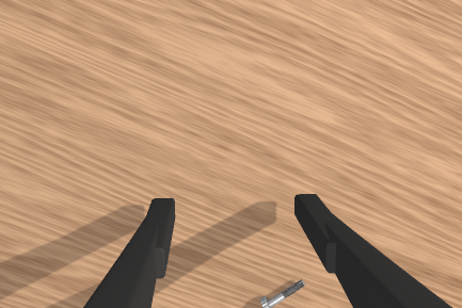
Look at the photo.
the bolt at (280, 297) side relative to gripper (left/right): Right
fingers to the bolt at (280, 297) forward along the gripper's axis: 0.6cm
